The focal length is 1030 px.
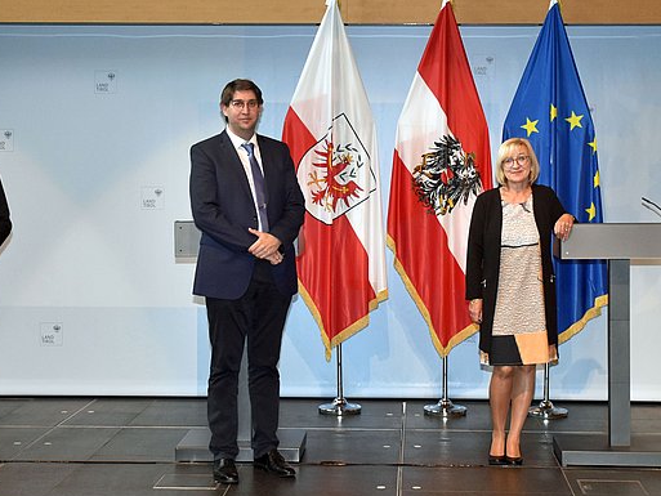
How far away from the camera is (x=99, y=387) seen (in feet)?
21.3

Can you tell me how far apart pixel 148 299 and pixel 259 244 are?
2312 mm

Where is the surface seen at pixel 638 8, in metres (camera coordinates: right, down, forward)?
(1.73, -1.35, 5.73)

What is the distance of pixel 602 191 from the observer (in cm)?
622

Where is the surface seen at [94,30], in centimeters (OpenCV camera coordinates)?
(-147, -135, 642)

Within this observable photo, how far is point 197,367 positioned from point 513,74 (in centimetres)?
268

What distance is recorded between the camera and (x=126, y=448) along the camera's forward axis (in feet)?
16.6

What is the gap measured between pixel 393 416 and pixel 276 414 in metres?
1.36

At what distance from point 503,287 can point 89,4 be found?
9.71 ft

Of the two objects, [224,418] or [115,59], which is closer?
[224,418]

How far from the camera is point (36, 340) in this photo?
650 centimetres

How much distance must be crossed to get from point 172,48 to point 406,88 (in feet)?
4.85

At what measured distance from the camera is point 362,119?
589 centimetres

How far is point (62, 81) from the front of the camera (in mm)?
6430

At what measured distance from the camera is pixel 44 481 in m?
4.50

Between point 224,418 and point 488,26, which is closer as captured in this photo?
point 224,418

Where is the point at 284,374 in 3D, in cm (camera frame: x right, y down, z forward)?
(-29, 79, 646)

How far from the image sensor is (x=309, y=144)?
584cm

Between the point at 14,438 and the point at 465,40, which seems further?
the point at 465,40

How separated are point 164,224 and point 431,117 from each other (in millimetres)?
1814

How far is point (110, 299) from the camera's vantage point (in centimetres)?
649
